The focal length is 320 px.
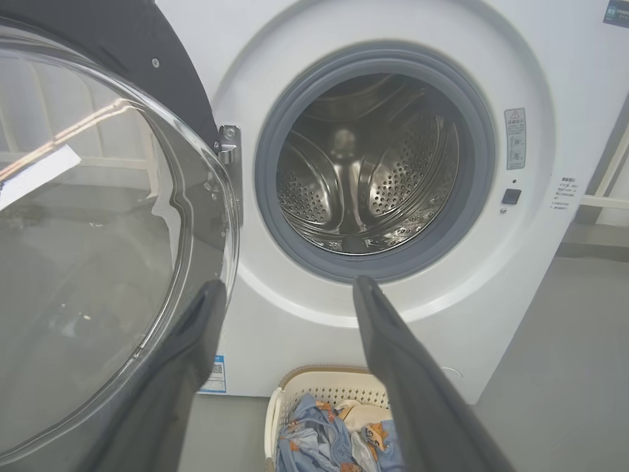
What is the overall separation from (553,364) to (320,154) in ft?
2.513

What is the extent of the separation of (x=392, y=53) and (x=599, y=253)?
1.418m

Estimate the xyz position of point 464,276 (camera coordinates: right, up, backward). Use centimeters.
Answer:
(23.9, -6.5, -53.6)

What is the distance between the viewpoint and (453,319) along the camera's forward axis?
55.8cm

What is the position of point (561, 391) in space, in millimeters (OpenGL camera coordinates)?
(555, -350, -747)

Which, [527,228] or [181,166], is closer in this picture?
[181,166]

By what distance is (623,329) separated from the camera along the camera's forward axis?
3.153 feet

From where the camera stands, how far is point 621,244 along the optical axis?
1293 millimetres

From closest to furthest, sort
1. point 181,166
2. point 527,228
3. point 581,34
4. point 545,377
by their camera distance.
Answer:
1. point 181,166
2. point 581,34
3. point 527,228
4. point 545,377

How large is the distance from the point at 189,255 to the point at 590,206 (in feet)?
5.293

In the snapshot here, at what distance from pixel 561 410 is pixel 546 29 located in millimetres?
742

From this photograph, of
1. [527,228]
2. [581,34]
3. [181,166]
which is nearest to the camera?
[181,166]

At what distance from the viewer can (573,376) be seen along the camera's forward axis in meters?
0.788

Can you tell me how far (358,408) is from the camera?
57.8cm

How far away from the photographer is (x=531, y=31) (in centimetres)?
35.6

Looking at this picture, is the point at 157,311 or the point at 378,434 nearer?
the point at 157,311

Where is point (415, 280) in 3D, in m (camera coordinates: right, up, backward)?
(0.163, -0.072, -0.542)

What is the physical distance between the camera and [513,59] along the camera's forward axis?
381 mm

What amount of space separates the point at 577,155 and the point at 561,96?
8.7 cm

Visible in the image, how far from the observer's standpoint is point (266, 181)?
437mm

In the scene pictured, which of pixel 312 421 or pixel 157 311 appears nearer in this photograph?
pixel 157 311

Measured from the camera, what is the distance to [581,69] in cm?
37.7

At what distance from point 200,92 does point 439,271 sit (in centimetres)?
43.0
